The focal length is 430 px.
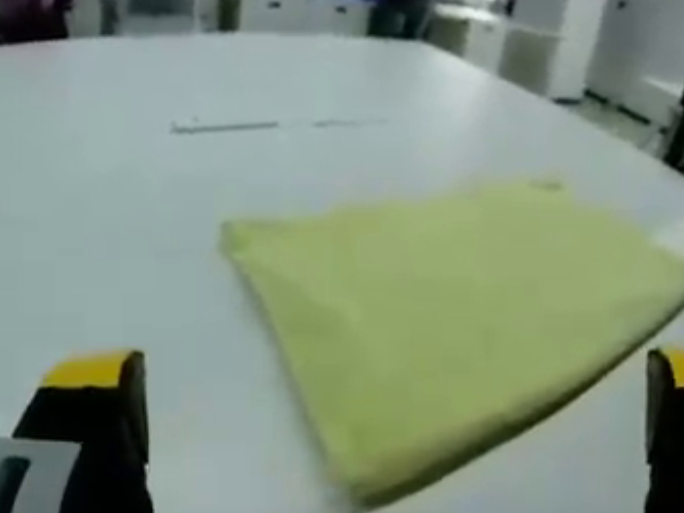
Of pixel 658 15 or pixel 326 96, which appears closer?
pixel 326 96

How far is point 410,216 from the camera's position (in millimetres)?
364

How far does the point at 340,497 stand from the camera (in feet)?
0.581

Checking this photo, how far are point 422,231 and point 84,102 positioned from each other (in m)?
0.478

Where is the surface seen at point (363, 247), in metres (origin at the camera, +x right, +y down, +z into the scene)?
(0.016, -0.007, 0.321)

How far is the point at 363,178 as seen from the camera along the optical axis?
16.52 inches

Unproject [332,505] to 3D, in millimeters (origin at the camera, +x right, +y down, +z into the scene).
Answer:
(-8, 114, 173)

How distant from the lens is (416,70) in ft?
2.722

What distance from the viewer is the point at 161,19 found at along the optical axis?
1880mm

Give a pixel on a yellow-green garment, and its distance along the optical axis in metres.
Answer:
[457, 306], 0.282 metres

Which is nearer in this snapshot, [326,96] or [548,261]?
[548,261]

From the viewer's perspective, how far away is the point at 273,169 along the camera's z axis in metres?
0.410

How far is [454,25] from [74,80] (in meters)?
2.690

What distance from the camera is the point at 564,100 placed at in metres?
3.990

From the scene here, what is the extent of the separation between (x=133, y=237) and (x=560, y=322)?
0.317 meters

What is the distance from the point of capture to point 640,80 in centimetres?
368.6

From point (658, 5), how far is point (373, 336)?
17.252 feet

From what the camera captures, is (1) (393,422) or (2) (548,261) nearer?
(1) (393,422)
